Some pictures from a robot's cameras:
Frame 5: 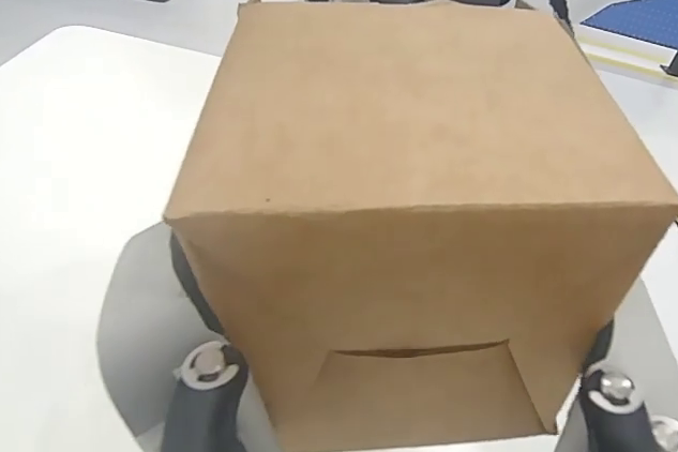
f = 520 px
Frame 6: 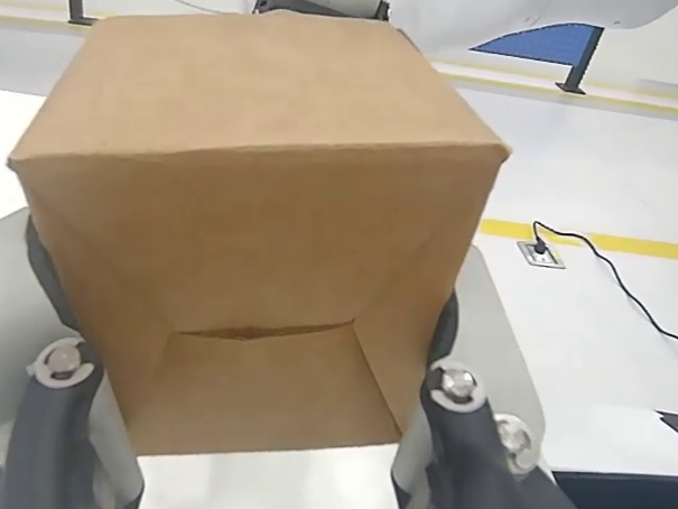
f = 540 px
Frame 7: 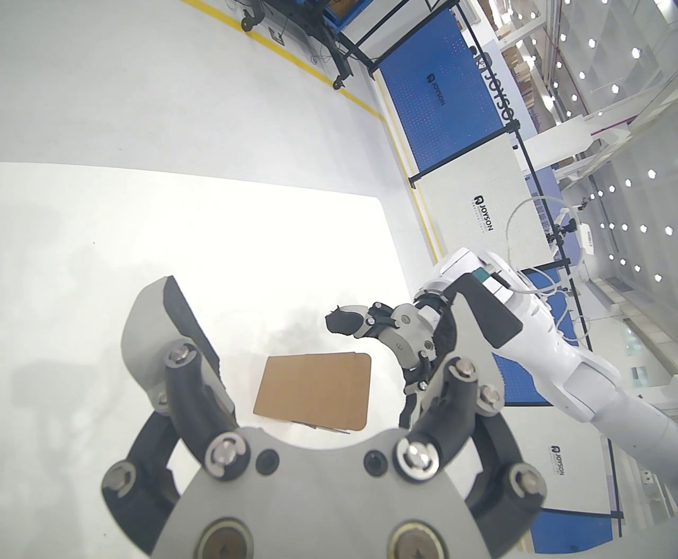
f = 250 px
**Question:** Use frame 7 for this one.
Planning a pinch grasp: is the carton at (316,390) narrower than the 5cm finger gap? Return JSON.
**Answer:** {"answer": false}

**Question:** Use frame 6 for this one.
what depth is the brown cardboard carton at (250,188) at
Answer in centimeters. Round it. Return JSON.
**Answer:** {"answer_cm": 9}

